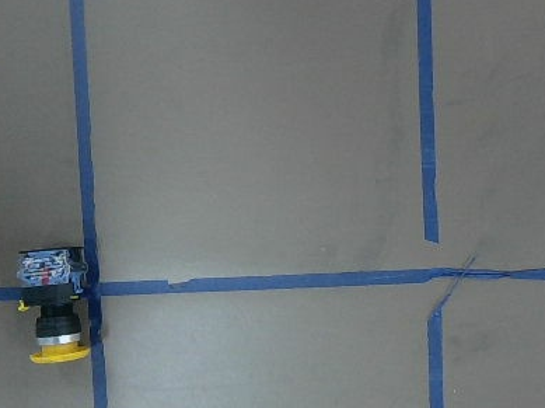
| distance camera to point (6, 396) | 48.9cm |
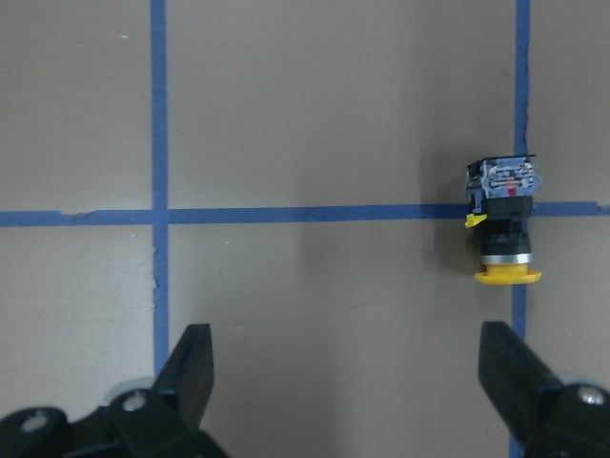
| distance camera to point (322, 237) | 29.6cm |
